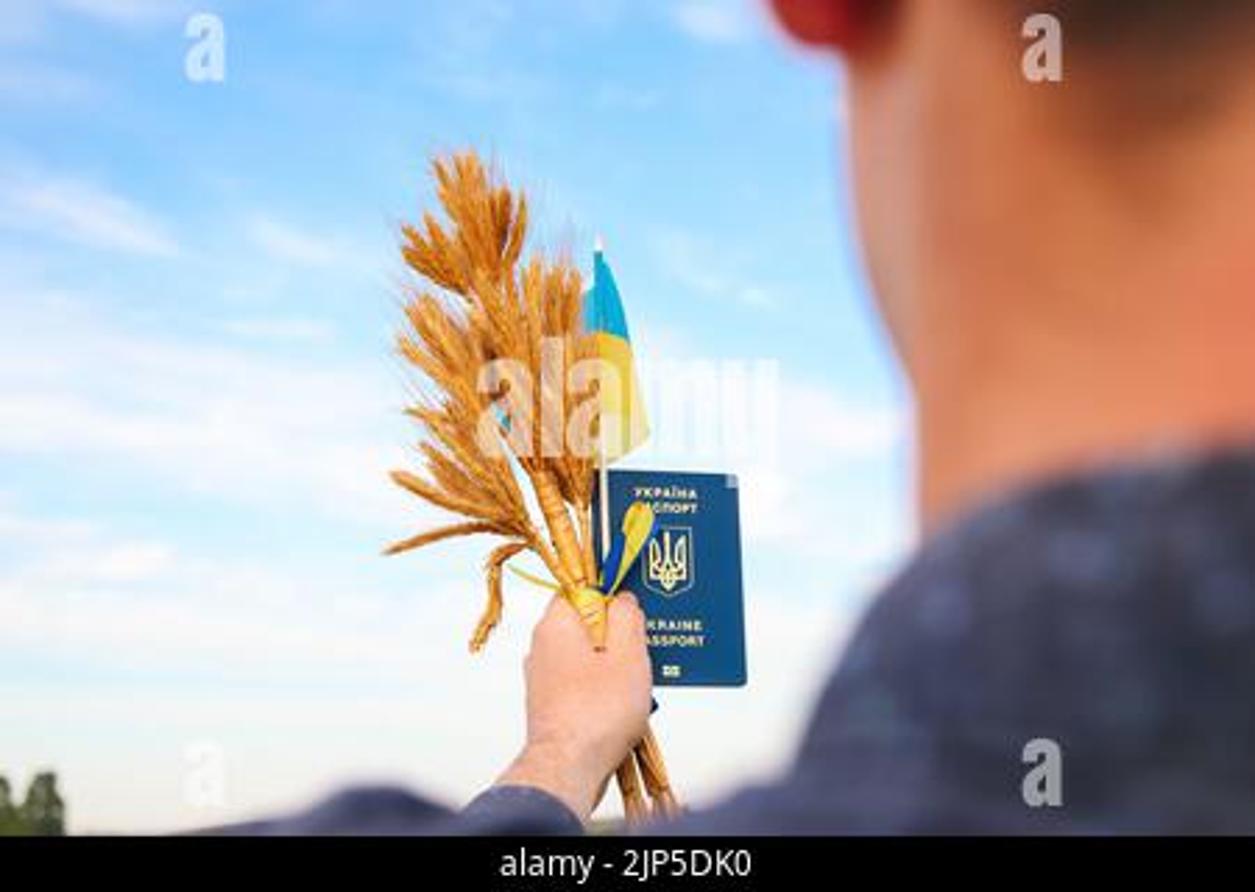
What's the depth of the yellow ribbon in this frame, in m? Format: JSON Answer: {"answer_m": 1.34}
Please determine how far apart the wheat bundle at (506, 411) and the passport cover at (687, 575) are. [m] Format: JSON Answer: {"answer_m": 0.15}
Using depth, how far is the ukrainian flag at (617, 366) from the yellow ribbon at (598, 597), in m? Format: JSON Answer: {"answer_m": 0.13}
The passport cover and the point at (1139, 720): which is further from the camera? Format: JSON Answer: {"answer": "passport cover"}
